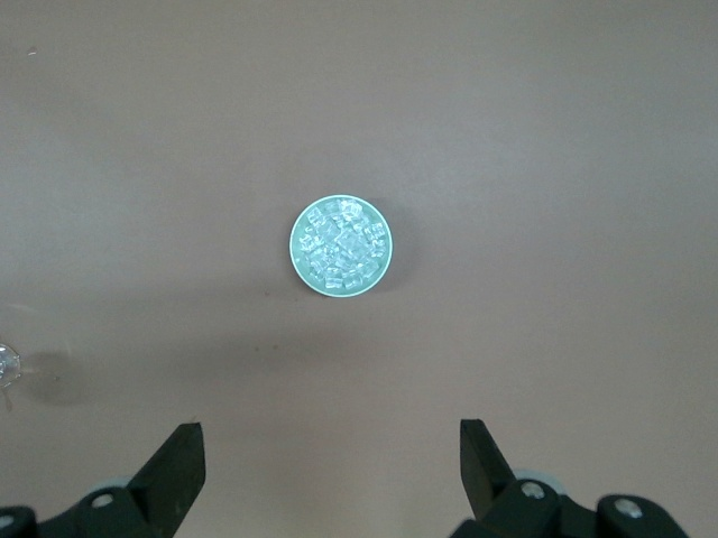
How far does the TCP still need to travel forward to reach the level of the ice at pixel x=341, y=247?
42.8 cm
